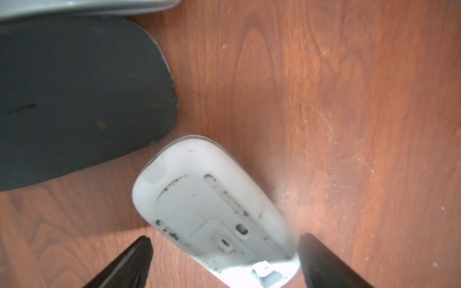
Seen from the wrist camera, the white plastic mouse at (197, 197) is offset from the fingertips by 0.6 inches left.
